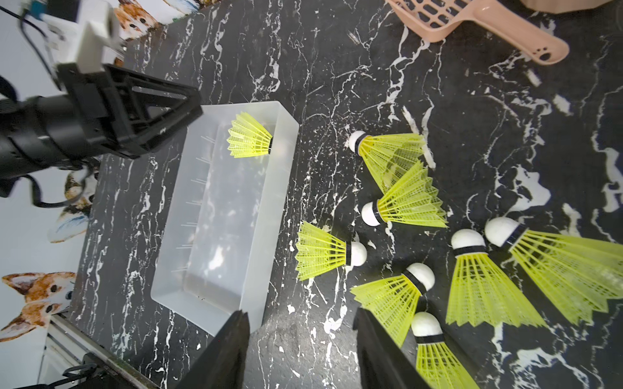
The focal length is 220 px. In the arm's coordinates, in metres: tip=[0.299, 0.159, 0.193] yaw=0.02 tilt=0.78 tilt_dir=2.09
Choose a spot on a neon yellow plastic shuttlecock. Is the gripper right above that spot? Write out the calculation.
Neon yellow plastic shuttlecock: pixel (487, 299)
Where the gripper would land: (370, 273)
Gap right in the image ≈ 0.098 m
Gap up in the image ≈ -0.009 m
Image right, in the arm's axes = (cos(yaw), sin(yaw)) = (cos(0.02), sin(0.02)) = (1.000, 0.020)
Image up, in the arm's axes = (-sin(yaw), cos(yaw)) = (-0.020, 1.000)
Move = gap right × image right + gap up × image up = 0.098 × (1.000, 0.020) + (-0.009) × (-0.020, 1.000) = (0.098, -0.007) m
Target = tip + move = (0.299, 0.159) + (0.098, -0.007) = (0.397, 0.152) m
Distance to move = √(0.098² + (-0.007)²) = 0.098 m
Lined up (within 0.02 m)? 0.098 ≥ 0.02, so no
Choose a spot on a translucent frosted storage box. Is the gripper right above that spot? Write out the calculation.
Translucent frosted storage box: pixel (224, 222)
Where the gripper would land: (370, 273)
Gap right in the image ≈ -0.233 m
Gap up in the image ≈ 0.066 m
Image right, in the arm's axes = (cos(yaw), sin(yaw)) = (cos(0.02), sin(0.02)) = (1.000, 0.020)
Image up, in the arm's axes = (-sin(yaw), cos(yaw)) = (-0.020, 1.000)
Move = gap right × image right + gap up × image up = -0.233 × (1.000, 0.020) + 0.066 × (-0.020, 1.000) = (-0.234, 0.061) m
Target = tip + move = (0.299, 0.159) + (-0.234, 0.061) = (0.065, 0.220) m
Distance to move = √((-0.234)² + 0.061²) = 0.242 m
Lined up (within 0.02 m)? 0.242 ≥ 0.02, so no
